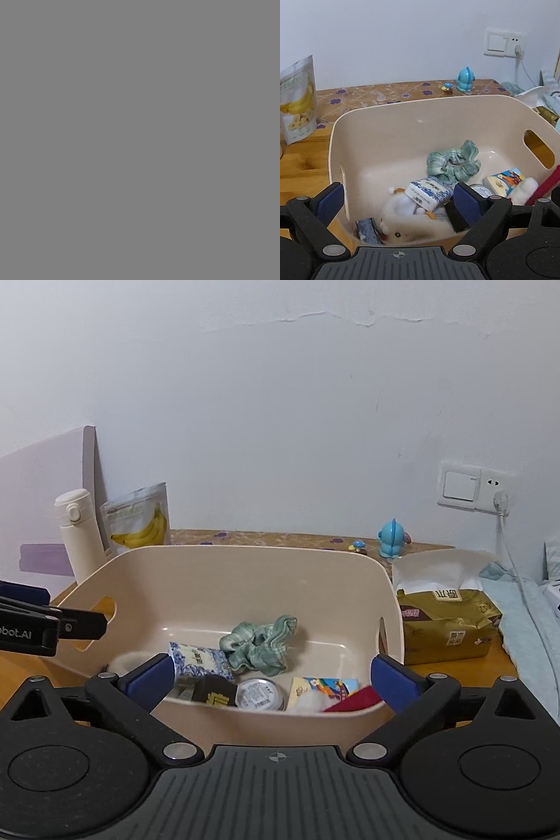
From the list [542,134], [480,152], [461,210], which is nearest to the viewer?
[461,210]

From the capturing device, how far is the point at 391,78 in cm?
63.9

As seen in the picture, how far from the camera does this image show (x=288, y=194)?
1.003ft

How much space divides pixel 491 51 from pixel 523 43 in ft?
0.48

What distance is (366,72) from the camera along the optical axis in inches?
23.76

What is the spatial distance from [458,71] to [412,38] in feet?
0.62

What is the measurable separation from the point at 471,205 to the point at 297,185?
1.029 ft

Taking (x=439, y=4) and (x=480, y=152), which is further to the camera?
(x=439, y=4)

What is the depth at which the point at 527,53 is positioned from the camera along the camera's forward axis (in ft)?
2.33

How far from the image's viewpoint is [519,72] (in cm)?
75.6

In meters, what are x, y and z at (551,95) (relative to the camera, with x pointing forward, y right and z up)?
(0.657, 0.457, 0.146)

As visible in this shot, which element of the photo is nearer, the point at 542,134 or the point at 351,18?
the point at 542,134

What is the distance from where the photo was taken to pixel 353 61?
1.878 ft

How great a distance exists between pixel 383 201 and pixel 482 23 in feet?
1.94

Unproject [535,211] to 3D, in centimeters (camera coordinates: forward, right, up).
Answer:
(8.3, 5.1, -3.1)

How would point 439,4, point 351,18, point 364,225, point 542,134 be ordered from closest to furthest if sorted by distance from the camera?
point 364,225 < point 542,134 < point 351,18 < point 439,4

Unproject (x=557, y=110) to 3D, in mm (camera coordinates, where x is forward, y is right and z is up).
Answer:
(548, 400, 81)

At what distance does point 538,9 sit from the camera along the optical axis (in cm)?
60.8

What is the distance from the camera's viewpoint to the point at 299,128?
401 mm

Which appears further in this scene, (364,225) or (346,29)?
(346,29)

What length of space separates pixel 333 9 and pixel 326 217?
0.55 meters

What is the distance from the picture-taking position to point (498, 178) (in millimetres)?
336

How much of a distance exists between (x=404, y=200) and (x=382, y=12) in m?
0.48
